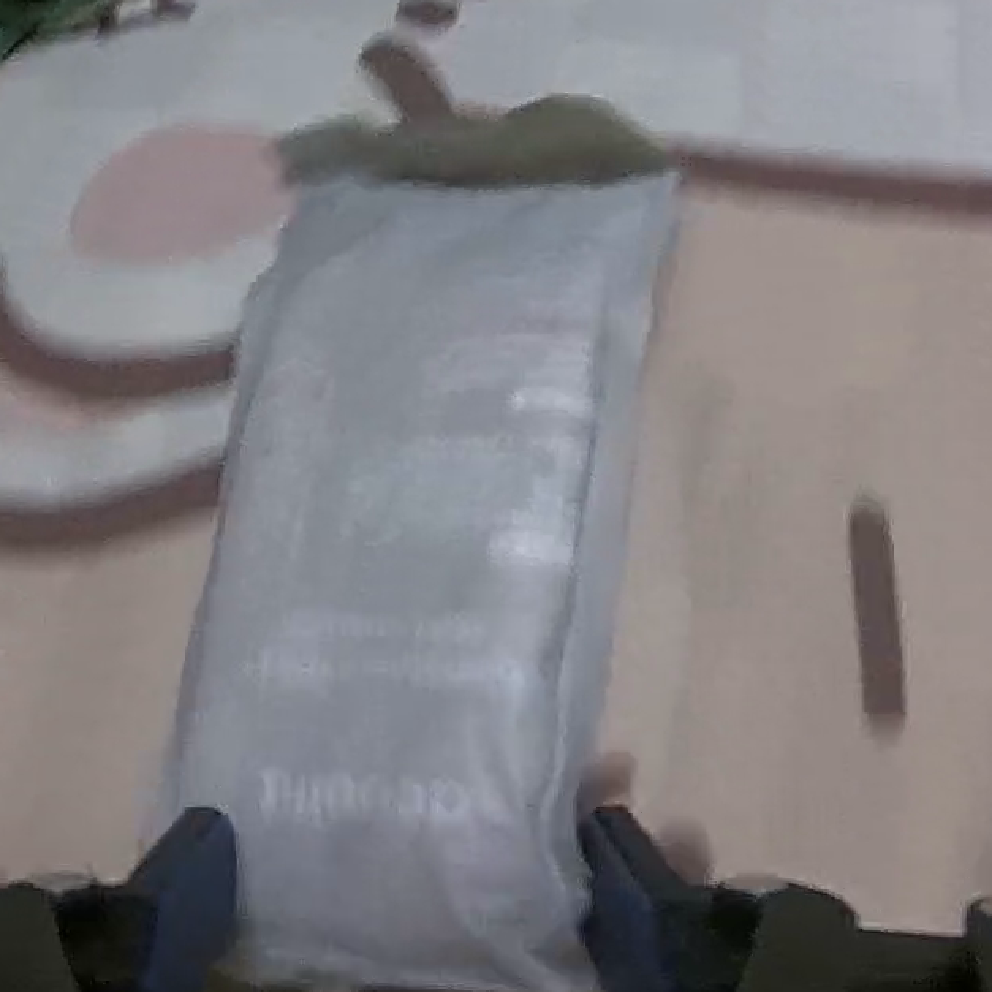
Q1. the grey foil pouch at column 391, row 692, width
I need it in cm.
A1. 5.4 cm.

